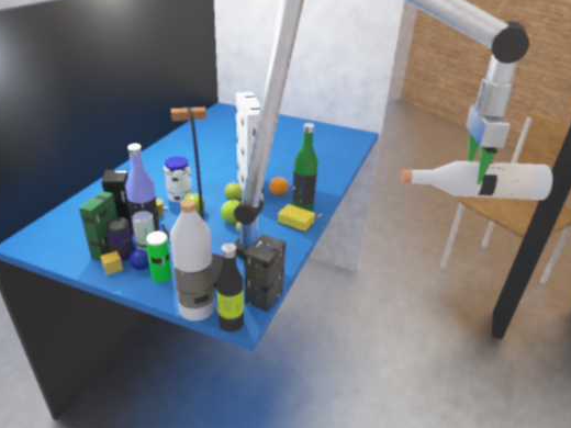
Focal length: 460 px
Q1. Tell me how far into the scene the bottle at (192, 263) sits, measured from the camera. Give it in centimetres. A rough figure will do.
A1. 102 centimeters

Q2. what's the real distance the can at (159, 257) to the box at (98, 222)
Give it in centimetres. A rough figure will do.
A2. 20 centimeters

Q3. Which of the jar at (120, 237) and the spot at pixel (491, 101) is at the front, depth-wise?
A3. the spot at pixel (491, 101)

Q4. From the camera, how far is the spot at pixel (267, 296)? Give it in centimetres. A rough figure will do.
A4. 113 centimeters

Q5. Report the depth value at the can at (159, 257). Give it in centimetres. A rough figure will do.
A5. 117 centimeters

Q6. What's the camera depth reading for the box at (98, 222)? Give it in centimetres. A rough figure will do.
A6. 123 centimeters

